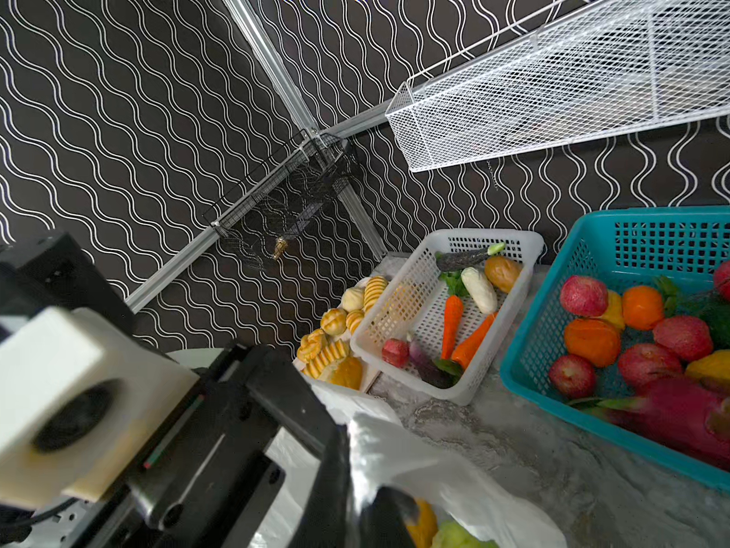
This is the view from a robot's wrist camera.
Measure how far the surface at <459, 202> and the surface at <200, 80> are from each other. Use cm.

Close to 64.1 cm.

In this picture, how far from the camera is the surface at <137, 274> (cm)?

About 61.1 cm from the camera.

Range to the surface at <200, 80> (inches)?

Close to 25.8 in.

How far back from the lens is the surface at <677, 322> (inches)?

The surface at <677, 322> sits about 16.3 in away.

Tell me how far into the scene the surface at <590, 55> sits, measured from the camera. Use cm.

Somewhere near 30.4 cm.

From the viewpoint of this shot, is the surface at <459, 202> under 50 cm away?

No.

